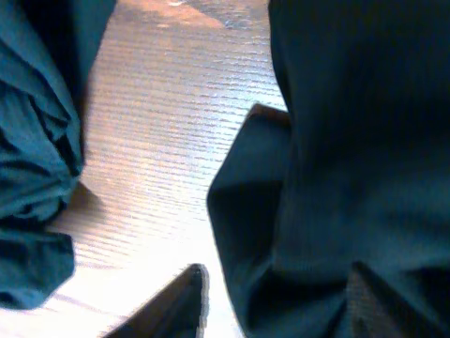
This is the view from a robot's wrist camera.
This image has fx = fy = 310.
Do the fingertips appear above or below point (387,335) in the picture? above
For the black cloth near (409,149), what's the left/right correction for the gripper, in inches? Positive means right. 2.6
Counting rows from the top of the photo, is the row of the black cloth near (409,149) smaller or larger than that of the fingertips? smaller
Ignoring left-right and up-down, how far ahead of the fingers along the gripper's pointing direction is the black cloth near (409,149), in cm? 6.0
